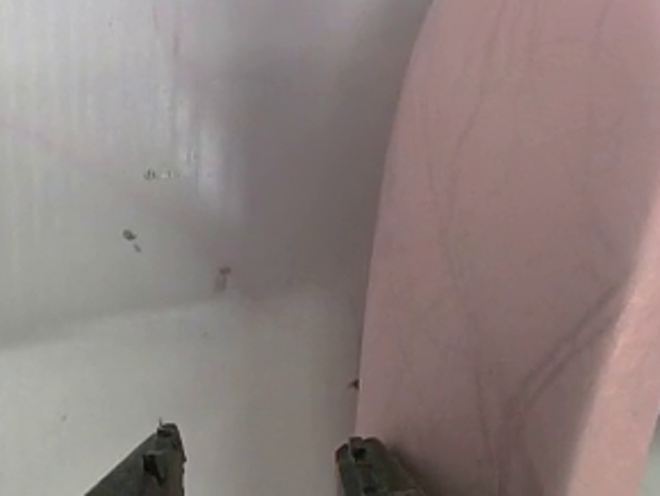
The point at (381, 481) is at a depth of 11.5 cm.
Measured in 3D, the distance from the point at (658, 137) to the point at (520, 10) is 3.4 cm.
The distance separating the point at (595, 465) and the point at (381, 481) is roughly 2.7 cm.
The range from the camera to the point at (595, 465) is 11.1 cm.
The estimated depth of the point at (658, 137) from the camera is 10.2 cm.
